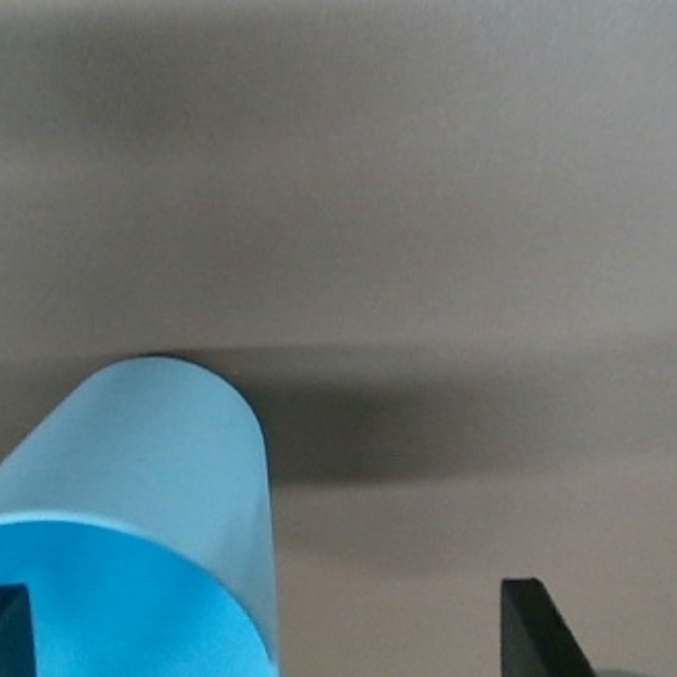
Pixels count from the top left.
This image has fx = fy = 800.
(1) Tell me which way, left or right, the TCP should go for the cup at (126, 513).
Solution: left
